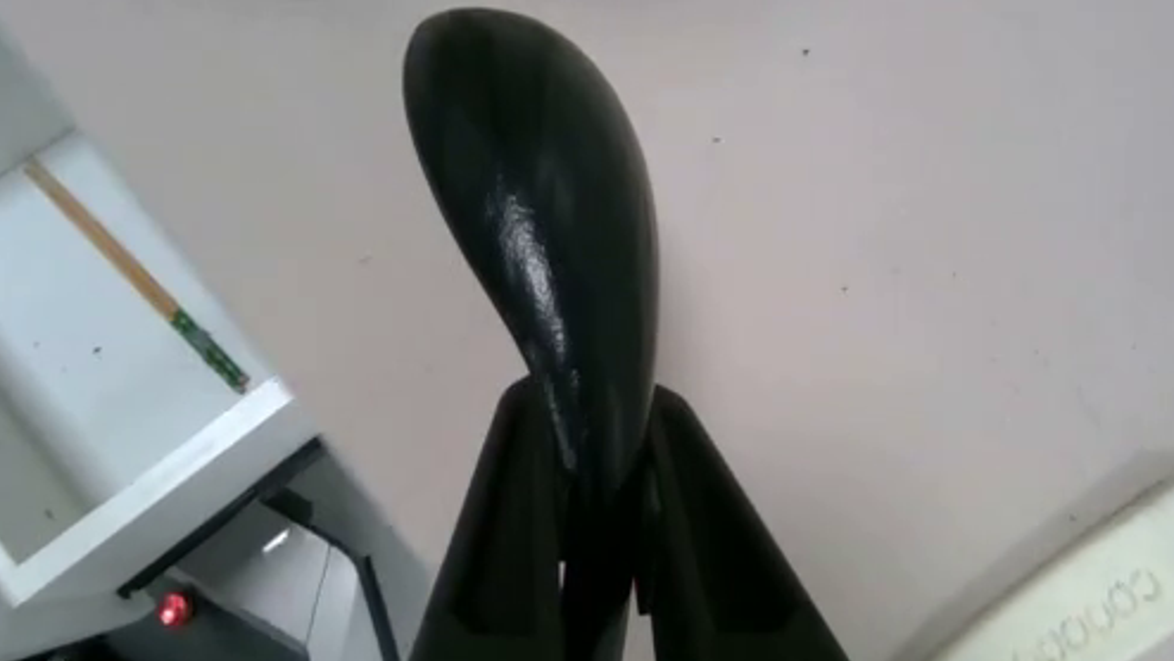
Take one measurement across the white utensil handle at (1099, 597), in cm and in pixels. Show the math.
Actual size ≈ 2.8 cm
Opposite edges: (1067, 549), (1139, 658)
Size in the image = √((1139 − 1067)² + (658 − 549)²) = 131 px
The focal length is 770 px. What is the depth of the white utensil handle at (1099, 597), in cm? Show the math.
Distance from the camera = focal length × actual size ÷ size in the image = 770 × 2.8 ÷ 131 = 16.5 cm
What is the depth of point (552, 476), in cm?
10.3
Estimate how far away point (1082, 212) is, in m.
0.198
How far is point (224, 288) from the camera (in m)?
0.168
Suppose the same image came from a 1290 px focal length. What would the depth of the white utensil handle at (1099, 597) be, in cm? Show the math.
Distance from the camera = focal length × actual size ÷ size in the image = 1290 × 2.8 ÷ 131 = 27.6 cm
